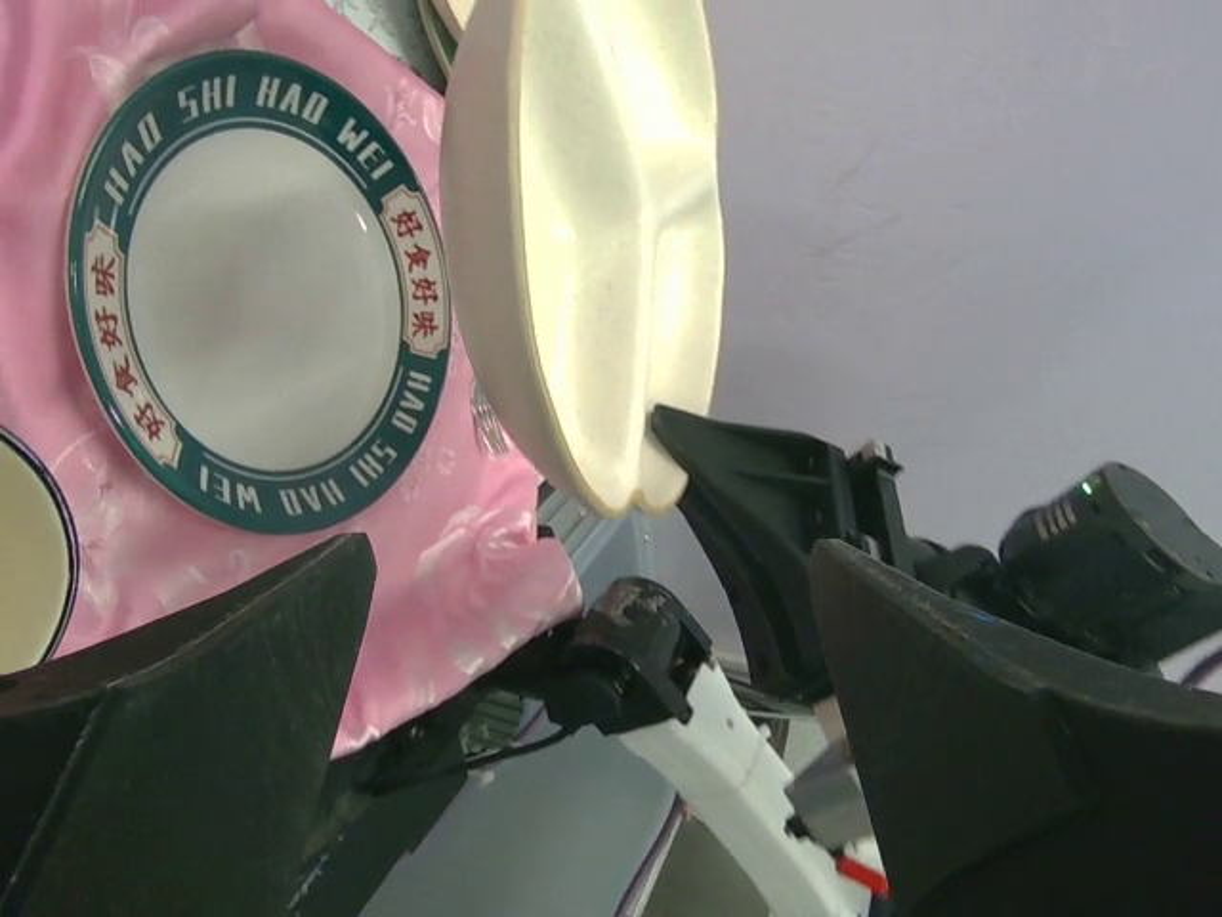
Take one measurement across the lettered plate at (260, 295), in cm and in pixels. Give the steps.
Actual size: about 19.1 cm
Edges: (258, 54), (258, 530)
Size in the image = 530 - 54 = 476 px
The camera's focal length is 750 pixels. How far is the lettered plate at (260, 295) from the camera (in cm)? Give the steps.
Distance from the camera = focal length * actual size / size in the image = 750 * 19.1 / 476 = 30.1 cm
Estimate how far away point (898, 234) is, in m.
0.54
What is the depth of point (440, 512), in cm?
45.5
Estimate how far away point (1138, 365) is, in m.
0.52
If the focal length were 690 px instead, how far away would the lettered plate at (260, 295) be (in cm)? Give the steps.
Distance from the camera = focal length * actual size / size in the image = 690 * 19.1 / 476 = 27.7 cm
